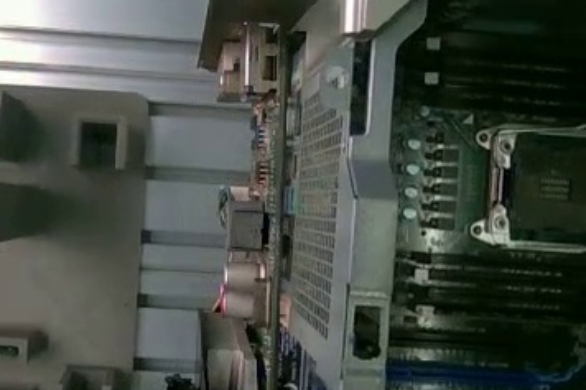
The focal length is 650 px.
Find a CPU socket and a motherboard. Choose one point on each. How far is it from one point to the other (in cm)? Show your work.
CPU socket: pixel (553, 201), depth ≈ 39.0 cm
Motherboard: pixel (557, 354), depth ≈ 39.2 cm
Gap across the image ≈ 9.3 cm
Depth gap = 39.2 − 39.0 = 0.2 cm
Straight-line distance = √(gap across the image² + depth gap²) = √(9.3² + 0.2²) = 9.3 cm
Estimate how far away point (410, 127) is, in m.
0.388
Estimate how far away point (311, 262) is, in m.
0.305
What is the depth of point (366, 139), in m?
0.253
